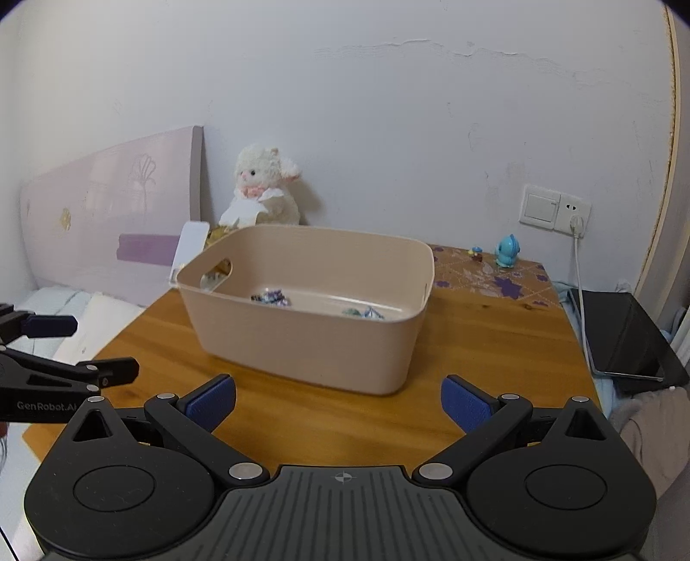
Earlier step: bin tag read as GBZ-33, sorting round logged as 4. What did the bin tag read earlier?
GBZ-33
Estimate depth: the surface at column 240, row 55. Report lengths in cm. Round it.
57 centimeters.
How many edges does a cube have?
A cube has twelve edges.
How big is the depth gap between the surface at column 142, row 290 and the wall socket seen at column 556, row 209? Report lengths in cm. Round it.
34 centimeters farther.
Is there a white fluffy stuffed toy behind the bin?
Yes, there is.
whether the surface at column 596, row 429 is farther from the viewer than the blue figurine seen at column 507, row 253
No.
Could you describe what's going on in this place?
A beige plastic bin holding a few small wrapped-looking items sits on a wooden table against a pale wall. A plush toy, small figurines and a dark flat-screened device are around it. Black gripper parts with blue pads show at the bottom and left edges.
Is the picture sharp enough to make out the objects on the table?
Yes, it's reasonably sharp.
